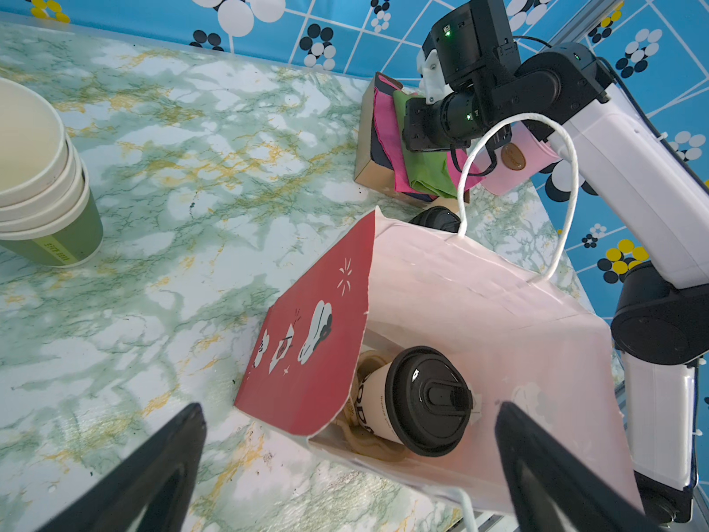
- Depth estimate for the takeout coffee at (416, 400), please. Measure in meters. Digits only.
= 0.272
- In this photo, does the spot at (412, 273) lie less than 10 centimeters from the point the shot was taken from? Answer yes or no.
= no
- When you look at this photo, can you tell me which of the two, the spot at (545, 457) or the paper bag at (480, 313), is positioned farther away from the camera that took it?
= paper bag at (480, 313)
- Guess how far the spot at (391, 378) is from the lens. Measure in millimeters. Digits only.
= 284
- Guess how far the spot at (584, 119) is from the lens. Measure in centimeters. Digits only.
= 26.2
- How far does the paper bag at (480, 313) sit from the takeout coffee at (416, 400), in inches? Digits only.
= 3.6
